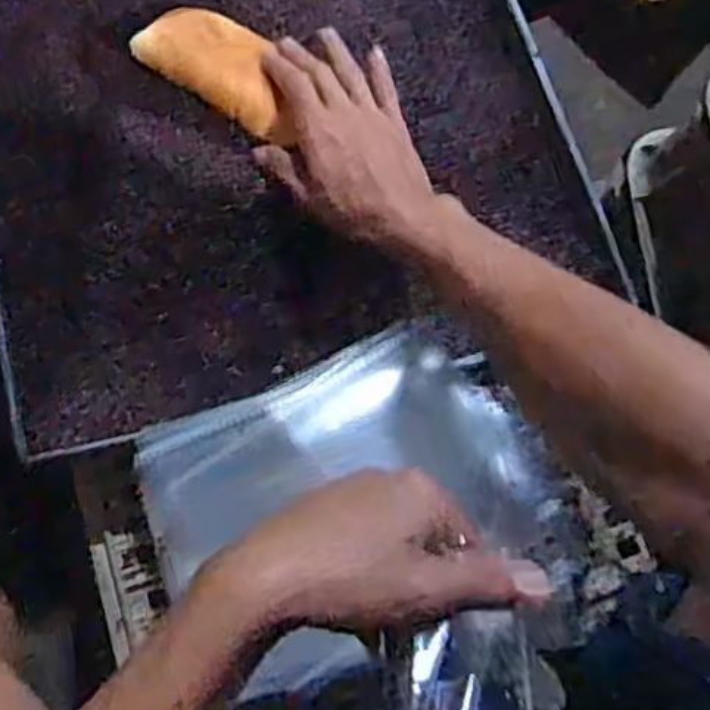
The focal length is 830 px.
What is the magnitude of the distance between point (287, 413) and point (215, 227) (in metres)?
0.142

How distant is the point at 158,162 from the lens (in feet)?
1.928

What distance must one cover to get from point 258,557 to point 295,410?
216mm

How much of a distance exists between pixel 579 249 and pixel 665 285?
175mm

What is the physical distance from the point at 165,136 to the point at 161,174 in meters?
0.029

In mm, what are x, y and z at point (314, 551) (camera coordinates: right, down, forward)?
(-22, 82, 390)

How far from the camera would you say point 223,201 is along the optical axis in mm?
597

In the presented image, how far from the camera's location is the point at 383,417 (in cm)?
60.4

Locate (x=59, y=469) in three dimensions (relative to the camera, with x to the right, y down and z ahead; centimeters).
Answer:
(-25.0, 9.5, 69.3)

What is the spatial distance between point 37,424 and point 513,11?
48.9 cm

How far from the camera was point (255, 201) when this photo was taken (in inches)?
23.49

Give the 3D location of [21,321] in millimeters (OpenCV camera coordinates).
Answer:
(-244, -22, 577)

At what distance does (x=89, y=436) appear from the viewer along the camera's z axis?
1.951ft

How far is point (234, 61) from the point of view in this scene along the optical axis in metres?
0.551

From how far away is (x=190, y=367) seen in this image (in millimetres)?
613

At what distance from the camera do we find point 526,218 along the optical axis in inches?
26.37

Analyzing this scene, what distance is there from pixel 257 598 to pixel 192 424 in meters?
0.217

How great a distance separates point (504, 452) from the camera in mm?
611
